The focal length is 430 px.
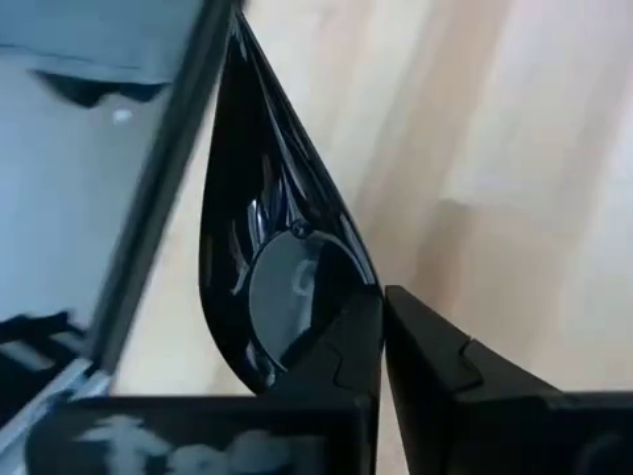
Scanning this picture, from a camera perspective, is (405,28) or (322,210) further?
(405,28)

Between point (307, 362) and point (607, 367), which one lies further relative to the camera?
point (607, 367)

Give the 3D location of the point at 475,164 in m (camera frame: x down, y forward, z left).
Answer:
(-0.023, 0.131, -0.050)

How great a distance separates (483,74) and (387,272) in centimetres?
7.0

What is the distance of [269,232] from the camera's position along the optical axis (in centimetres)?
11.0

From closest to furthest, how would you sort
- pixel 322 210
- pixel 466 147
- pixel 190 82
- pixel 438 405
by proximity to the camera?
pixel 438 405 < pixel 322 210 < pixel 466 147 < pixel 190 82

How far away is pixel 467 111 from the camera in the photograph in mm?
132

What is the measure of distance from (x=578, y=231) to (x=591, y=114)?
0.04 metres

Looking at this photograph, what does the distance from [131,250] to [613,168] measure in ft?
0.58

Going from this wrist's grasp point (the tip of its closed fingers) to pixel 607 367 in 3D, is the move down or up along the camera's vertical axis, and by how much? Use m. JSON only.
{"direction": "down", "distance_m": 0.019}

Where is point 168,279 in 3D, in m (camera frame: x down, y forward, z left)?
(0.016, 0.175, 0.058)

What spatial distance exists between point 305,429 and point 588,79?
132 mm

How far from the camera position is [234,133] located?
109mm

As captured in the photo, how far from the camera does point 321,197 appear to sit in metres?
0.11

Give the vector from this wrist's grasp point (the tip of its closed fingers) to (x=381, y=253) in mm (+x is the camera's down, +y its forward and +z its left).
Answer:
(-12, 33, -3)

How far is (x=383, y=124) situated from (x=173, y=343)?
11.5 cm

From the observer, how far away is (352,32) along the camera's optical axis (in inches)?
5.86

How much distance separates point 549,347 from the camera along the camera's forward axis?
12.0 cm

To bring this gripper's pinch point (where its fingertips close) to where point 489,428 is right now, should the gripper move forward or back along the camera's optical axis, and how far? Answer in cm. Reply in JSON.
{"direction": "back", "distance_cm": 6.1}

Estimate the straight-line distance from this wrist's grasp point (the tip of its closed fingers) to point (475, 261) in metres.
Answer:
0.04

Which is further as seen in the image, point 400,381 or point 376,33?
point 376,33

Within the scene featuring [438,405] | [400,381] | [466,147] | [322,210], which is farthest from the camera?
[466,147]

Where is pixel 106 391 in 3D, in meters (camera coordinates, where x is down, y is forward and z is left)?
(0.063, 0.181, 0.085)

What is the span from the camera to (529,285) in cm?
12.3

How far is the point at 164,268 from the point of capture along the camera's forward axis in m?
0.18

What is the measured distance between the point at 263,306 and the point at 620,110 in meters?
0.12

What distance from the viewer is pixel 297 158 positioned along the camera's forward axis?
106 mm
